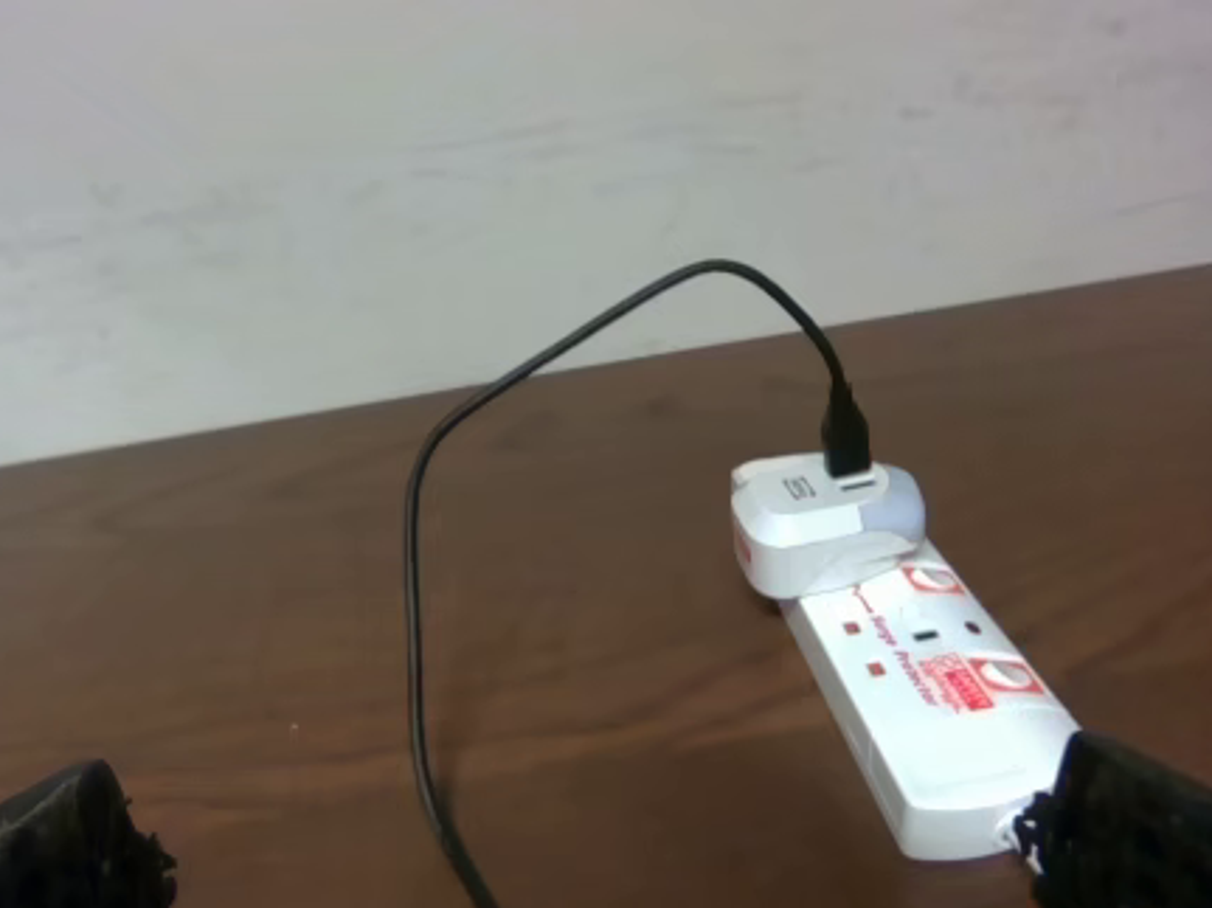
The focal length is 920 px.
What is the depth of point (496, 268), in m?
0.582
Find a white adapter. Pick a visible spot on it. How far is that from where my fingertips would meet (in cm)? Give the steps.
Where the fingertips would meet: pixel (566, 836), depth ≈ 9.5 cm
White adapter: pixel (822, 529), depth ≈ 33.0 cm
Forward = object depth - fingertip depth = 33.0 - 9.5 = 23.5 cm
Right of the fingertips ≈ 9.2 cm
Down from the fingertips ≈ -2.5 cm
Total distance = √(forward² + right² + down²) = √(23.5² + 9.2² + (-2.5)²) = 25.4 cm
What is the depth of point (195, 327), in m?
0.584
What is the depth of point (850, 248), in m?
0.598
